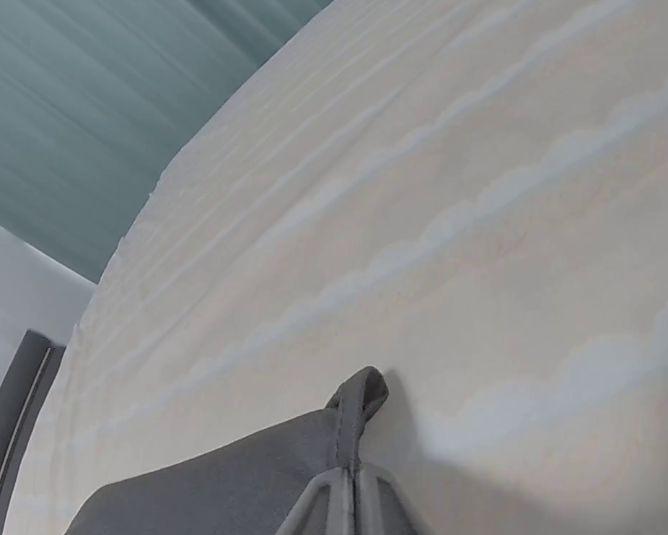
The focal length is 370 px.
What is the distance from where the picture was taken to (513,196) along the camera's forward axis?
128mm

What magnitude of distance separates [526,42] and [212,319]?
0.26 meters

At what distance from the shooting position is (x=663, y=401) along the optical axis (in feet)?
0.21

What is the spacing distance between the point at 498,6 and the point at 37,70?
6.011ft

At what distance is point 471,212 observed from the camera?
0.14m

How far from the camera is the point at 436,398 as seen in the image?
0.11 meters

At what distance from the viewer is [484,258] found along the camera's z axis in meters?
0.12

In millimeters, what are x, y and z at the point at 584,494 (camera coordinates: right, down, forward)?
(56, 51, 66)

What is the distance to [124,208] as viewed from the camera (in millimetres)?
1781

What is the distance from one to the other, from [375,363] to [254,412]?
0.07m

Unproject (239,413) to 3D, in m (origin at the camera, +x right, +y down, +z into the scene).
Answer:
(-0.046, 0.070, 0.171)

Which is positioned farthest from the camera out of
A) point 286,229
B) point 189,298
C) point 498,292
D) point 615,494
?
point 189,298

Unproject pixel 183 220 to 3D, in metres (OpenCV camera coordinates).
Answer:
(-0.214, -0.067, 0.511)

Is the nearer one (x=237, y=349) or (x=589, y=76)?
(x=589, y=76)

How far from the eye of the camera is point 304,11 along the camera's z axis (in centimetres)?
119.2

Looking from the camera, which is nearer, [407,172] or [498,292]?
[498,292]

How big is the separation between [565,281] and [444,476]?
65 mm

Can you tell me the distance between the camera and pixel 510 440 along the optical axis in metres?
0.09

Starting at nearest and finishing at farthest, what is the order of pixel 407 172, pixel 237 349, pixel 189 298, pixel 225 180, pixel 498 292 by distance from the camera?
pixel 498 292
pixel 407 172
pixel 237 349
pixel 189 298
pixel 225 180

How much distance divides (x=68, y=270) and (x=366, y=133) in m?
2.44

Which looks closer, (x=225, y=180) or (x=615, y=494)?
(x=615, y=494)

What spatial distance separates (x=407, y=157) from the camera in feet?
0.63

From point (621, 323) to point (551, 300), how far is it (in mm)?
21
